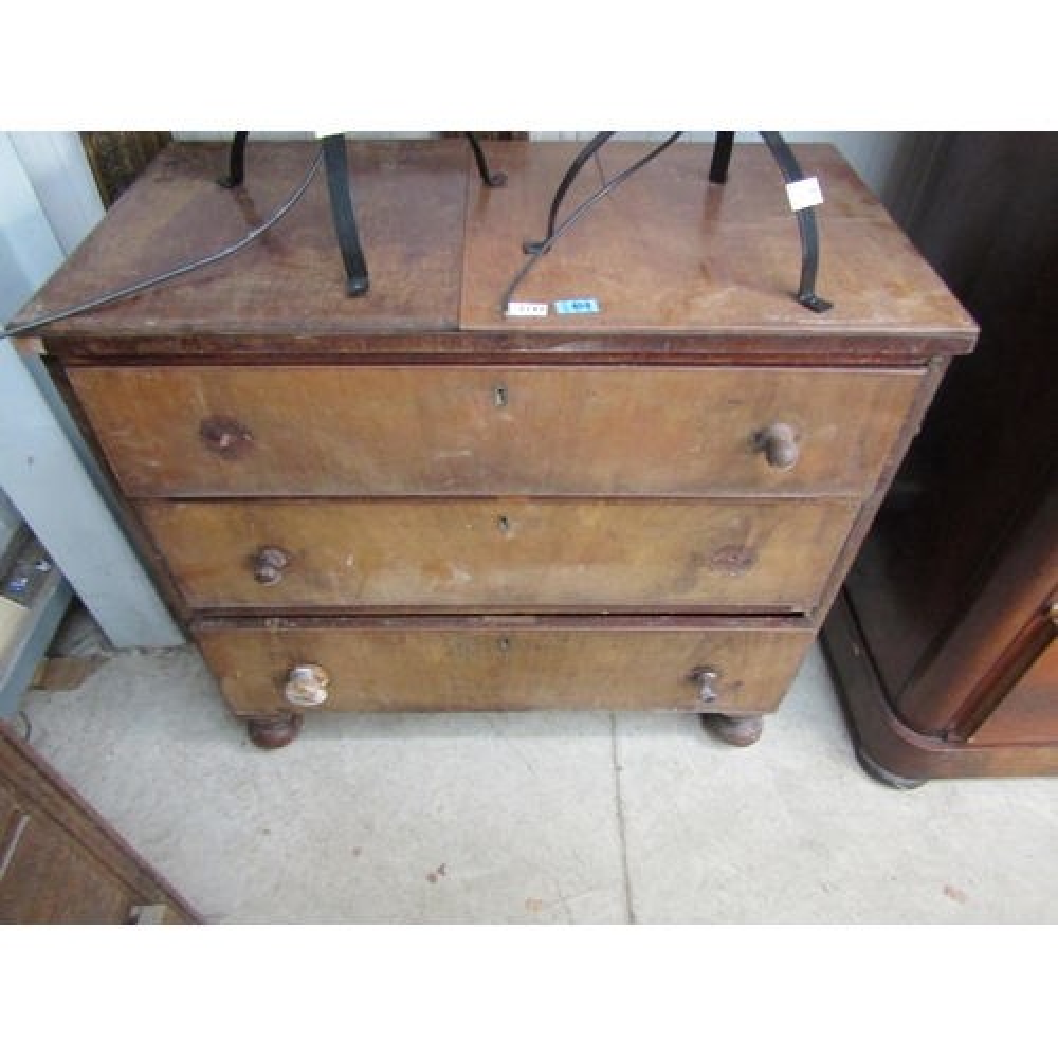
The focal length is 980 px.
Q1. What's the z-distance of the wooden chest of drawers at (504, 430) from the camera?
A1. about 1.072m

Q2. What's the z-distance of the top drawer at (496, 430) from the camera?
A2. about 1.072m

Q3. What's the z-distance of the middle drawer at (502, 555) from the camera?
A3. about 1.212m

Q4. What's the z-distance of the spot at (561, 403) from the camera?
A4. about 1.049m

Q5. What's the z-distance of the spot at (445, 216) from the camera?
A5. about 1.148m

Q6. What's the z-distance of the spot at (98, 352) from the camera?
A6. about 1.014m

